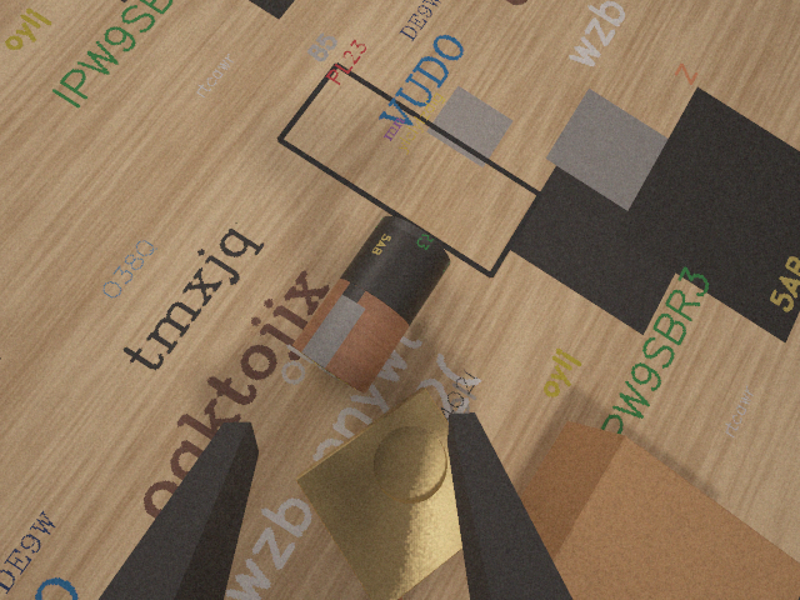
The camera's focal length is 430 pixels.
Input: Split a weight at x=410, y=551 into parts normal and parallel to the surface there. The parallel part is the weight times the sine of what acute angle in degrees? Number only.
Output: 0
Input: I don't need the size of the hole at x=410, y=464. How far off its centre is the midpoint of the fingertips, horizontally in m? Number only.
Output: 0.030
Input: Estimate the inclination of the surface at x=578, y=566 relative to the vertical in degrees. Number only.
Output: 90
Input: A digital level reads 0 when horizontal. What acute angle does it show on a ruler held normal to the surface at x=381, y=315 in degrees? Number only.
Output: 70
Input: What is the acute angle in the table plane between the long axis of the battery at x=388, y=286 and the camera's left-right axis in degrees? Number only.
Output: 57
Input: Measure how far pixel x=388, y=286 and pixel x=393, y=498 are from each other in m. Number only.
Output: 0.083
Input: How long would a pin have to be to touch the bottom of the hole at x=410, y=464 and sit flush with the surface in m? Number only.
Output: 0.004
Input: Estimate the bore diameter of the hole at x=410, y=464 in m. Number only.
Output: 0.029
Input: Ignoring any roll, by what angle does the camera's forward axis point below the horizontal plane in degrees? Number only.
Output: 80
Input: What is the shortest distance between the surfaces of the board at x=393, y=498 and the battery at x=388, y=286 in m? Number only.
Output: 0.013
